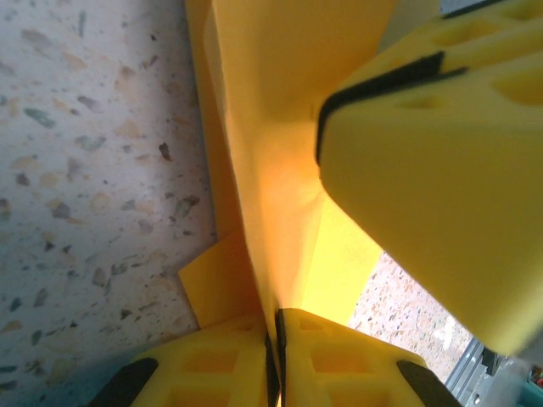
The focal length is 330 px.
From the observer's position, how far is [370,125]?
0.047 meters

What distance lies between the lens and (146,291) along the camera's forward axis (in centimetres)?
6.7

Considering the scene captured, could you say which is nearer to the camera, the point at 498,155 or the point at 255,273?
the point at 498,155

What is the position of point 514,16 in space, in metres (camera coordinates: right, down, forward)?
(0.045, -0.035, 0.061)

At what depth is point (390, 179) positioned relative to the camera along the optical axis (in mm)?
47

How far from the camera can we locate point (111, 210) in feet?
0.193

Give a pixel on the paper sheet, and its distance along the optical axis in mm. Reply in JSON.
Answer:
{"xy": [271, 127], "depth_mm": 77}

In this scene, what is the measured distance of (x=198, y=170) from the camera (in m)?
0.069

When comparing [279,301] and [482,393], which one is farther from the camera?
[482,393]

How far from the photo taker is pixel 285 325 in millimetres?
78

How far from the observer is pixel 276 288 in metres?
0.091

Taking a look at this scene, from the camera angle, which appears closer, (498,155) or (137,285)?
(498,155)

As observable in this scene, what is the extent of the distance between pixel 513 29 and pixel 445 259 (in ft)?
0.132

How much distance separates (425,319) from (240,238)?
15.2 centimetres

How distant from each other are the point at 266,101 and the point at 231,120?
11 millimetres

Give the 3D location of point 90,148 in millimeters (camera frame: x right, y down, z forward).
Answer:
(-30, -9, 54)

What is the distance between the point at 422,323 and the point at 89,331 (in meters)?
0.173

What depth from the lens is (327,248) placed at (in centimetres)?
10.5
